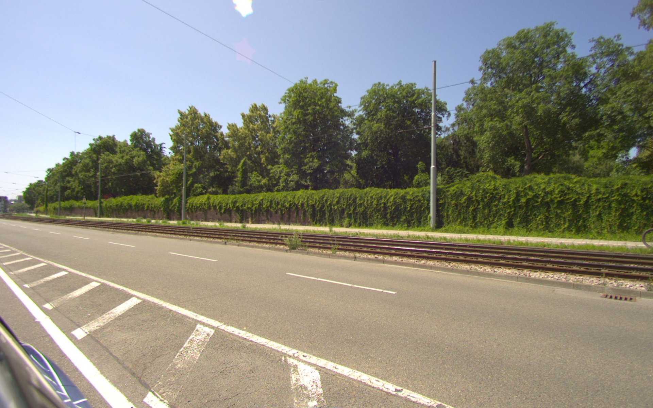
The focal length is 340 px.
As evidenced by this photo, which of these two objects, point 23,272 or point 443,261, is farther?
point 443,261

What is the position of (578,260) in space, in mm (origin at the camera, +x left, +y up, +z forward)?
(-8045, -1775, 10644)

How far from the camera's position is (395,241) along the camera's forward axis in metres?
16.4

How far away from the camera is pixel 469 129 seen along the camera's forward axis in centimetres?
2651

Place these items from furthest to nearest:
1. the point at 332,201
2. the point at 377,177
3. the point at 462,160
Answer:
the point at 462,160 → the point at 377,177 → the point at 332,201

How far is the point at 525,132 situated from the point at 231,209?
27.4m

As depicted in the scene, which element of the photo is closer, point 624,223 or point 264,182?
point 624,223

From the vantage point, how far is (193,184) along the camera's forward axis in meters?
43.1

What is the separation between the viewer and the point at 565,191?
55.5 feet

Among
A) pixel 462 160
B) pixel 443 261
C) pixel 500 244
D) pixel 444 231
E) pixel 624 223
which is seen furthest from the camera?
pixel 462 160

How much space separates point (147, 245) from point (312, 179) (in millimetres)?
18399

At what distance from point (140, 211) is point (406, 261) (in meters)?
50.5

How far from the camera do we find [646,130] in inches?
902

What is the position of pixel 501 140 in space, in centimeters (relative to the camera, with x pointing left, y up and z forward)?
(-1163, 391, 2197)

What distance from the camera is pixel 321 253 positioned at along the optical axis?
467 inches

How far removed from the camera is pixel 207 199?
3870 centimetres

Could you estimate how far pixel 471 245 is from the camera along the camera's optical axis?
1489cm

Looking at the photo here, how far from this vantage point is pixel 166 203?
147ft

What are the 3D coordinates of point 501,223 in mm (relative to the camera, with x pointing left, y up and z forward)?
(-9930, -1084, 18725)

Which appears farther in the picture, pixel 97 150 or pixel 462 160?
pixel 97 150

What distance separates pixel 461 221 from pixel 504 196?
8.77 feet

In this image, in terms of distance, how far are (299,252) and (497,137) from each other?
16.8 metres

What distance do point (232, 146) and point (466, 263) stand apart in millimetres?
38812
